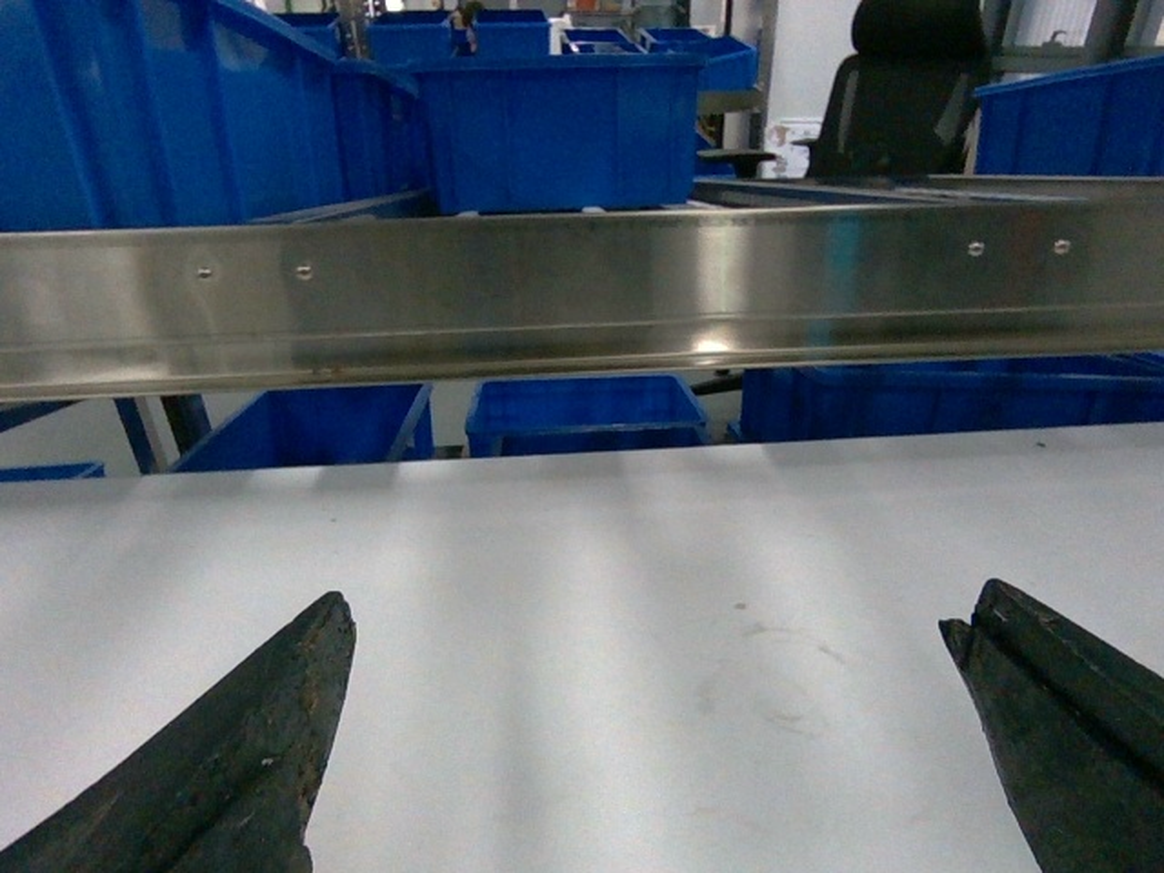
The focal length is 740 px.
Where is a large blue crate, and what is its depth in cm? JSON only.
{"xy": [548, 162], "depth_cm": 87.5}
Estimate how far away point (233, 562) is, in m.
0.444
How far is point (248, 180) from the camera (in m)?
0.553
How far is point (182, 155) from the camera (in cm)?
46.2
